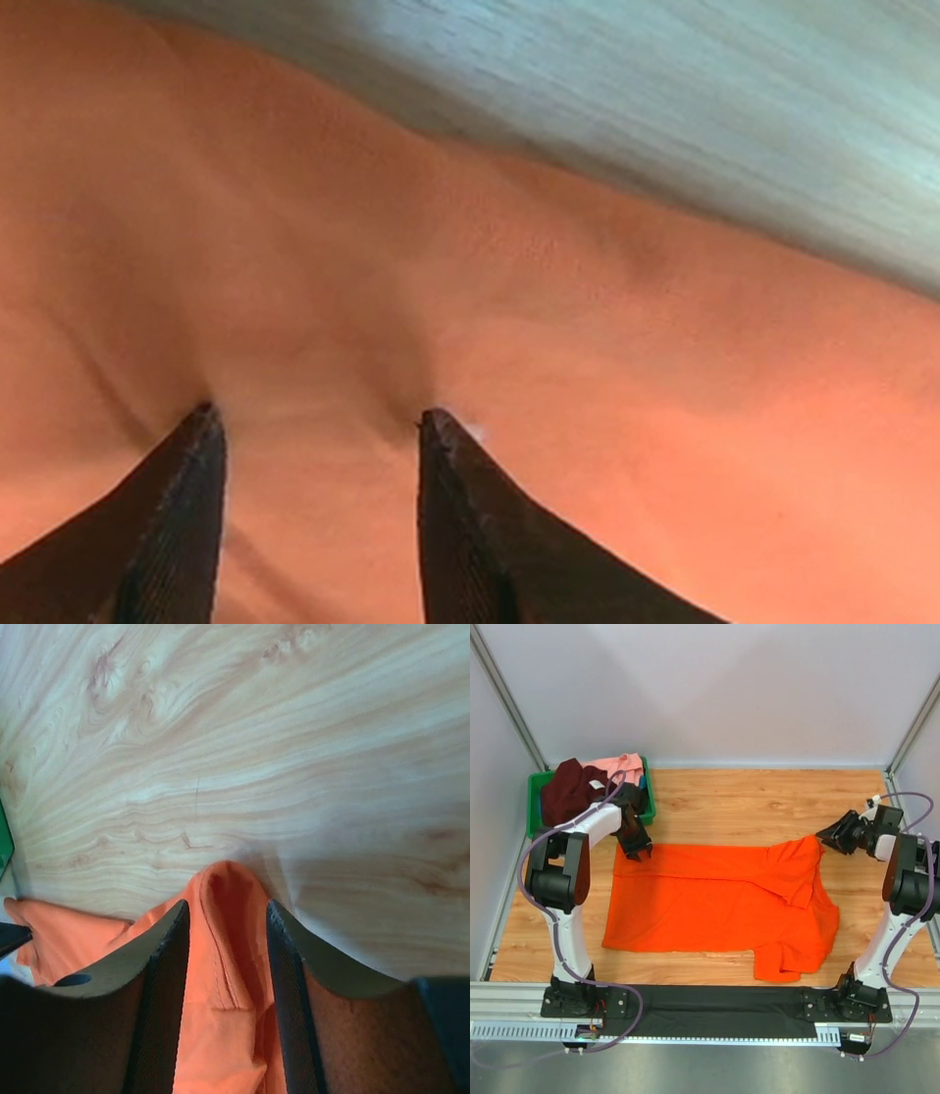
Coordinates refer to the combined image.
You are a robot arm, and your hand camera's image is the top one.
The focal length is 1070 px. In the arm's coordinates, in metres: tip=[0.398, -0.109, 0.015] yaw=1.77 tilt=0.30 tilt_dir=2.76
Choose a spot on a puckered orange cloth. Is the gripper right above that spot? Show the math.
Puckered orange cloth: at (249, 228)
Where the gripper would land: (313, 420)
Gap right in the picture ≈ -0.009 m
Gap up in the picture ≈ 0.033 m
Picture right, in the arm's axes = (cos(yaw), sin(yaw)) = (cos(1.77), sin(1.77)) = (-0.198, 0.980)
Picture up, in the arm's axes = (-sin(yaw), cos(yaw)) = (-0.980, -0.198)
Move = gap right · picture right + gap up · picture up = -0.009 · (-0.198, 0.980) + 0.033 · (-0.980, -0.198) = (-0.031, -0.015) m
New position = tip + move = (0.398, -0.109) + (-0.031, -0.015) = (0.367, -0.124) m
Length of the move = √((-0.031)² + (-0.015)²) = 0.034 m
Lined up (within 0.02 m)? 0.034 ≥ 0.02, so no
